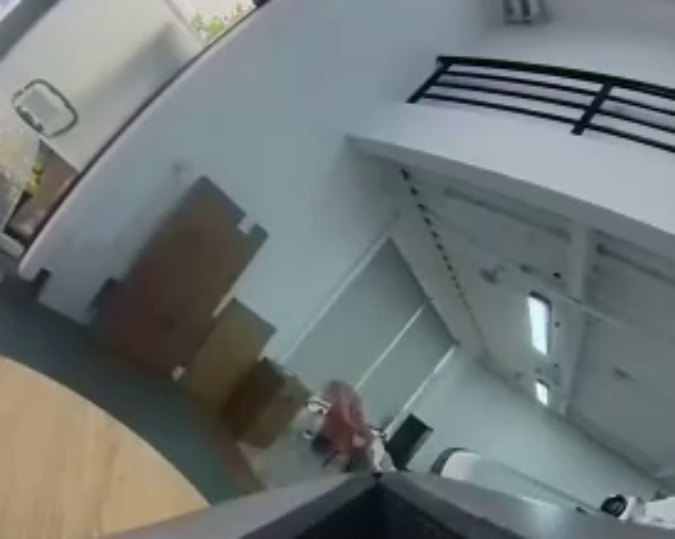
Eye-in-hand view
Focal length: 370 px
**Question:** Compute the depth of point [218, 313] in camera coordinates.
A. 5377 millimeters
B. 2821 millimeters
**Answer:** B. 2821 millimeters

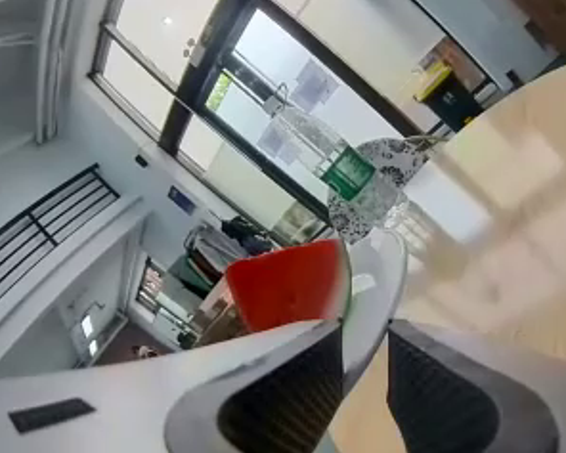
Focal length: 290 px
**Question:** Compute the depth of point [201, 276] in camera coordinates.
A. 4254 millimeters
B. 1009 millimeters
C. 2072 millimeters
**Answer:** A. 4254 millimeters

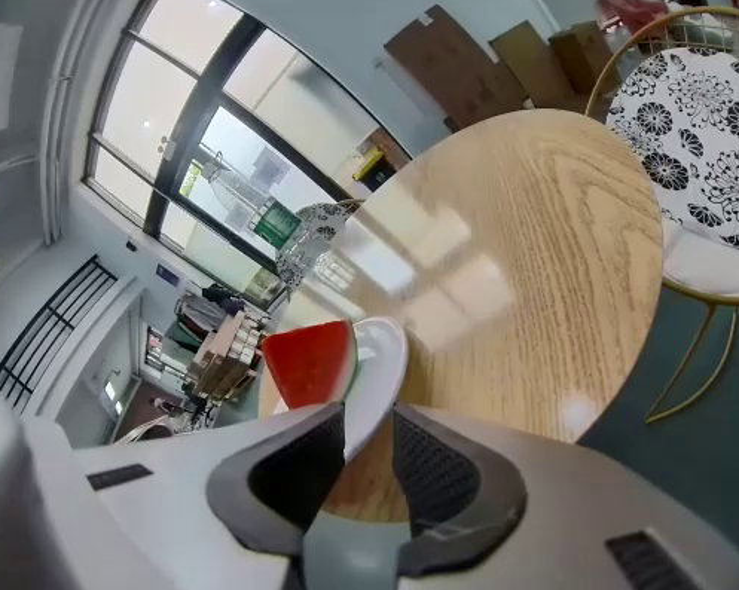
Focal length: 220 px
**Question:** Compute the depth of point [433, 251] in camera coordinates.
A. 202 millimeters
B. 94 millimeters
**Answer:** A. 202 millimeters

